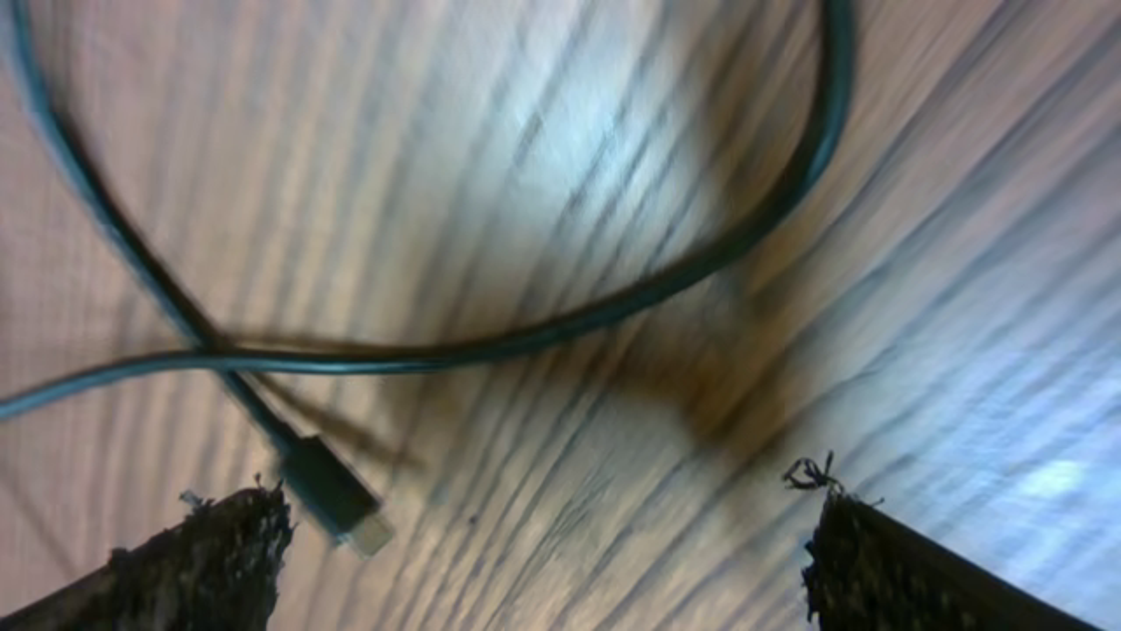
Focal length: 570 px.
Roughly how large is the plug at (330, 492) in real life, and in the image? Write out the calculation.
Actual size ~ 3.2 cm
Edges: (288, 449), (383, 545)
Size in pixels = sqrt((383 - 288)**2 + (545 - 449)**2) = 135 px
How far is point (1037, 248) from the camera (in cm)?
8.6
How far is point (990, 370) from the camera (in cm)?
9.4
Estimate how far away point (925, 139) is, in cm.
8.5
